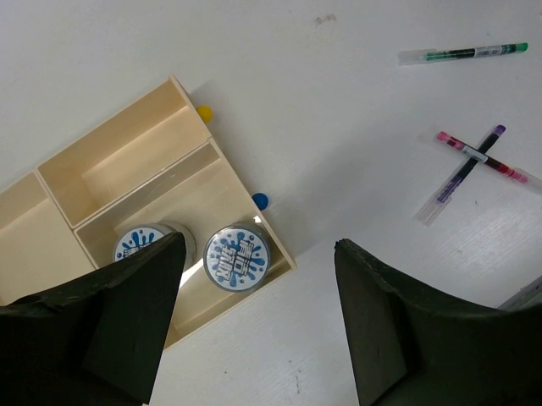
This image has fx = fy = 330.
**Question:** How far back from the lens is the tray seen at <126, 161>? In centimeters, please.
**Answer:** 39 centimeters

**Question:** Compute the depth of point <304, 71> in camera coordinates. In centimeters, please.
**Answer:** 39 centimeters

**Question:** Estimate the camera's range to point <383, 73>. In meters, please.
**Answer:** 0.38 meters

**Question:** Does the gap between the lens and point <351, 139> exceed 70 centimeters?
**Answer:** No

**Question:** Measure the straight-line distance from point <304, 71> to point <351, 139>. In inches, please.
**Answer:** 4 inches

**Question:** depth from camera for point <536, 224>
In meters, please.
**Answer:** 0.37 meters

